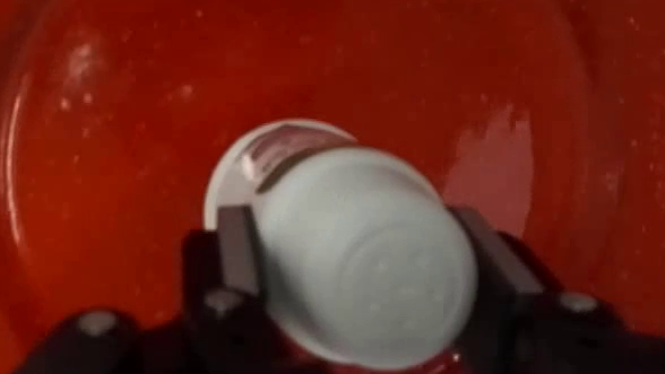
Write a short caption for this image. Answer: Close-up from a robot gripper's camera
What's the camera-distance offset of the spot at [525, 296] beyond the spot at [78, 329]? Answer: Roughly 2.7 cm farther from the camera.
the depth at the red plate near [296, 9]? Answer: The red plate near [296, 9] sits about 23.3 cm away.
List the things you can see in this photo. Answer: A pale container with a rounded lid, a shiny red surface with a curved rim, and black gripper fingers.
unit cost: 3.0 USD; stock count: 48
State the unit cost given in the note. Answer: 3.0 USD
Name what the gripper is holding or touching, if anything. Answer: A whitish container with a rounded top
